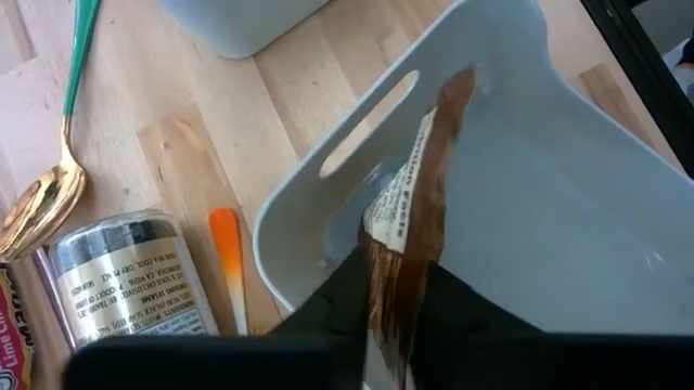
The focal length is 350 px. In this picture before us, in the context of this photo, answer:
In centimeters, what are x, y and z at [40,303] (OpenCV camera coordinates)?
(-19.0, 6.5, 21.3)

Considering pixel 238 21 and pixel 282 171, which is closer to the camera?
pixel 238 21

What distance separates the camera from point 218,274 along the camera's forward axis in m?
0.20

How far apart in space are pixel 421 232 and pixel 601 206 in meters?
0.15

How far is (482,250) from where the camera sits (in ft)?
0.62

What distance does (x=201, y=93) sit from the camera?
0.22 metres

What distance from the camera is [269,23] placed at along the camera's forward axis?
7.71 inches

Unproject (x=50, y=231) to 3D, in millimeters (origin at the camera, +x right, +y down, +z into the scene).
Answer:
(-166, 18, 193)

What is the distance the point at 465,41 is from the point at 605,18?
124 millimetres

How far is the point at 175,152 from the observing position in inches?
8.47

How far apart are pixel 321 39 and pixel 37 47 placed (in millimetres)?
192

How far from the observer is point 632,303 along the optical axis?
0.585ft

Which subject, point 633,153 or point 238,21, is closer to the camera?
point 633,153

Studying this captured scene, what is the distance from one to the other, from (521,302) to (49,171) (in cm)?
27.9

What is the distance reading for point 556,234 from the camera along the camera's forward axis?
7.32 inches

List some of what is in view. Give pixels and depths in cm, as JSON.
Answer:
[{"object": "white bin", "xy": [542, 206], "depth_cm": 18.8}, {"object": "brown food packet", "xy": [418, 206], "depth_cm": 8.3}]

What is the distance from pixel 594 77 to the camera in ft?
0.64
